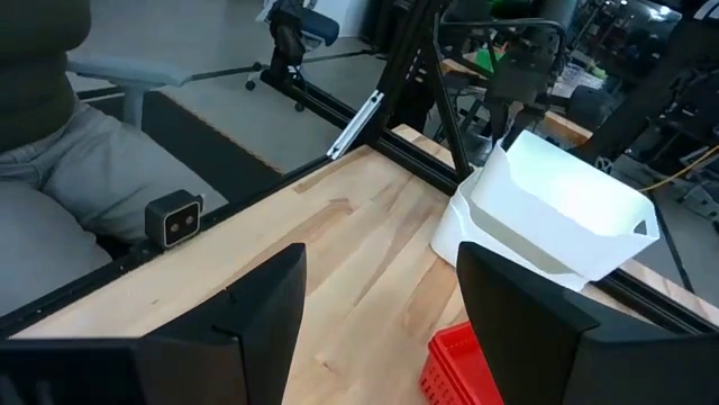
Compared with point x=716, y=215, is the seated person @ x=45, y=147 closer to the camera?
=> Yes.
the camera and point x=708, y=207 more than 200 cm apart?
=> Yes.
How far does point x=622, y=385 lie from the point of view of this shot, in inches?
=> 2.0 in.
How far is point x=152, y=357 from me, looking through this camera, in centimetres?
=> 3.8 cm.
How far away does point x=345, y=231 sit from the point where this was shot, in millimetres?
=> 497 mm.
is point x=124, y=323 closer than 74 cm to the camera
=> Yes.
